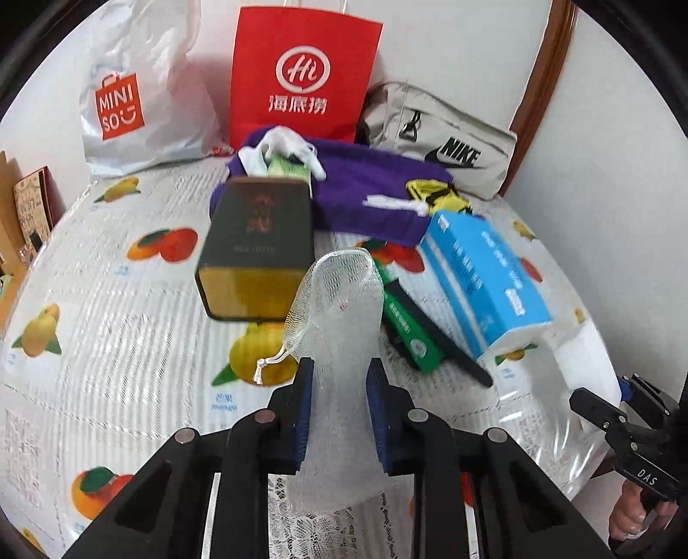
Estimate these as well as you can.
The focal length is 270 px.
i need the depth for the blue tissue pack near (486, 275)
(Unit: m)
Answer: 0.212 meters
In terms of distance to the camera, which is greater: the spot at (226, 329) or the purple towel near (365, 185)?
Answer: The purple towel near (365, 185)
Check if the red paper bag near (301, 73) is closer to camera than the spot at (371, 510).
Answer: No
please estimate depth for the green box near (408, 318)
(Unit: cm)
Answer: 22.3 centimeters
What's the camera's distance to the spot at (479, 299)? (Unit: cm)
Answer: 21.2 centimeters
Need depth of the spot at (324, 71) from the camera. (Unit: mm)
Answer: 304 millimeters
